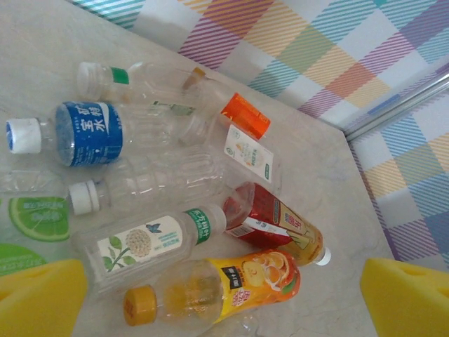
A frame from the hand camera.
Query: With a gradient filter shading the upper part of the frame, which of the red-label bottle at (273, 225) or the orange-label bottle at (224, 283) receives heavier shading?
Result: The red-label bottle
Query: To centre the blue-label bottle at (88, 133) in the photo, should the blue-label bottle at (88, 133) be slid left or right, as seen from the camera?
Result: Right
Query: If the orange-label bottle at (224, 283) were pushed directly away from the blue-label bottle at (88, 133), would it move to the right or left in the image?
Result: Right
